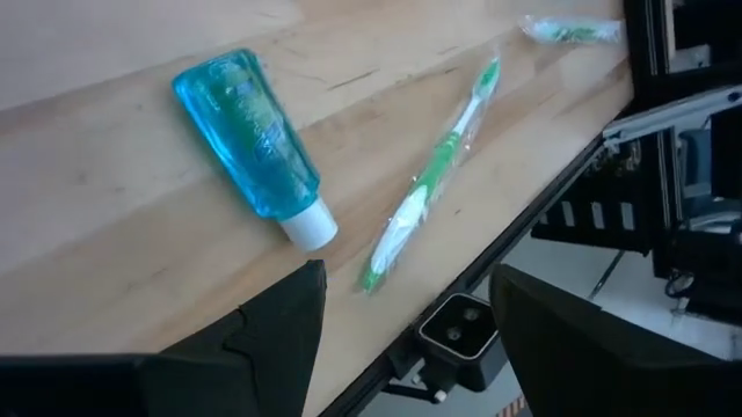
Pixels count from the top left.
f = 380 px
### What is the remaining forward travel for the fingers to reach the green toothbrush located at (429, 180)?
129 millimeters

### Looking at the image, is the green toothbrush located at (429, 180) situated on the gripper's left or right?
Right

